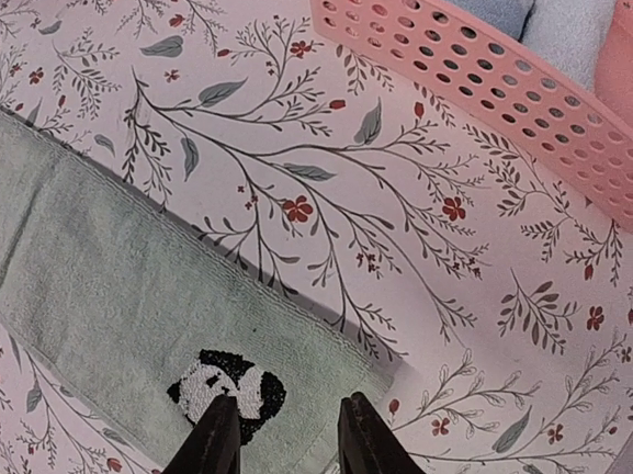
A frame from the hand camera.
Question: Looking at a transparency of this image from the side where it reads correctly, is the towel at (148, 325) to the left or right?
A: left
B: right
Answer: A

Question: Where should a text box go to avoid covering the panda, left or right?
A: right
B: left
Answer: A

